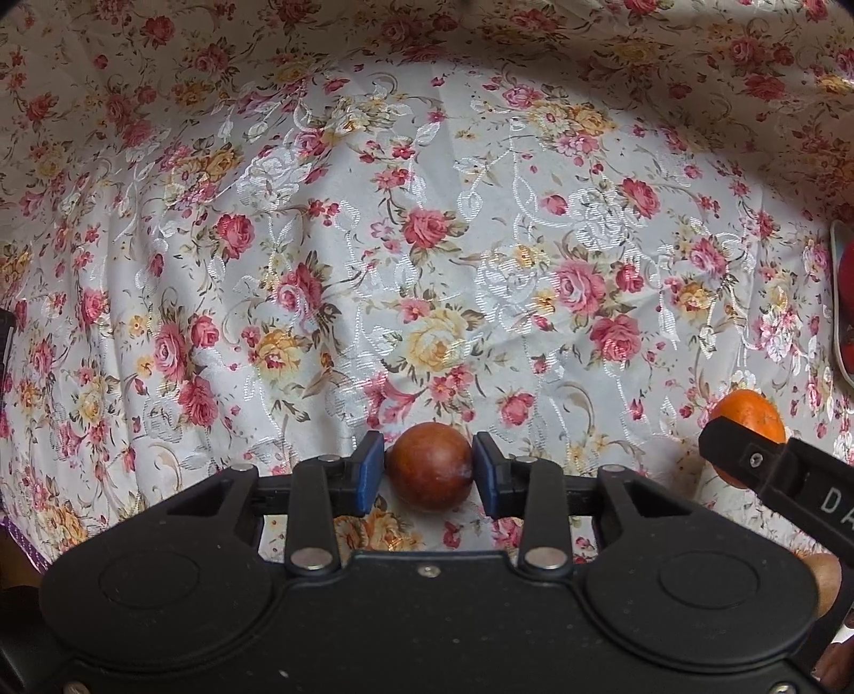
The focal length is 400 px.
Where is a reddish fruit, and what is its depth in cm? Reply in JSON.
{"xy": [428, 466], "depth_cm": 13.4}
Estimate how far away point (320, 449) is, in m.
0.17
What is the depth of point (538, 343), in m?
0.18
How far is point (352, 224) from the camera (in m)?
0.19
